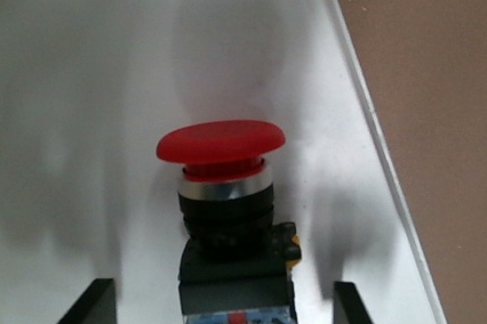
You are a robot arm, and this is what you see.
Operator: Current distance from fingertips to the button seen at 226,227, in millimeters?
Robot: 44 mm
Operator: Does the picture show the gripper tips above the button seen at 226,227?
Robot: no
